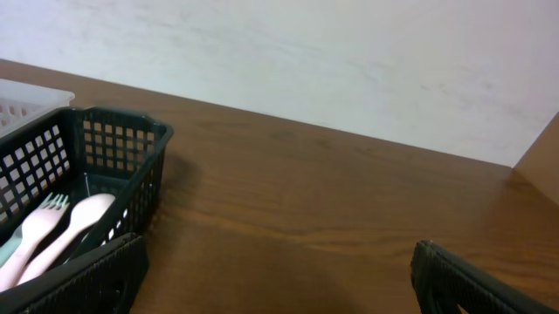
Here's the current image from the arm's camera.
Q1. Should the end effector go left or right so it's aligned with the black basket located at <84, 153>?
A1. left

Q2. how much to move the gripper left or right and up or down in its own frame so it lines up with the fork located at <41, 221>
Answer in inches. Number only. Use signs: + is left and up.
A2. [8.6, -3.6]

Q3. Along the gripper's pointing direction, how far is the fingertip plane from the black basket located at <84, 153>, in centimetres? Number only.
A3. 23.0

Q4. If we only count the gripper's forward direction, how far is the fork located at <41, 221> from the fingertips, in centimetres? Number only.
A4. 13.7

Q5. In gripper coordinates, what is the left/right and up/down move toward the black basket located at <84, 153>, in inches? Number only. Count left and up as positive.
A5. [9.0, -2.5]

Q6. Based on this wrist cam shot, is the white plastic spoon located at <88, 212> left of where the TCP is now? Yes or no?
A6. Yes.

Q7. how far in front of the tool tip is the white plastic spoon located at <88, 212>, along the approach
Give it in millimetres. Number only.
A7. 161

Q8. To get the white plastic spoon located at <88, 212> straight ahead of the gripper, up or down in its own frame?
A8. down

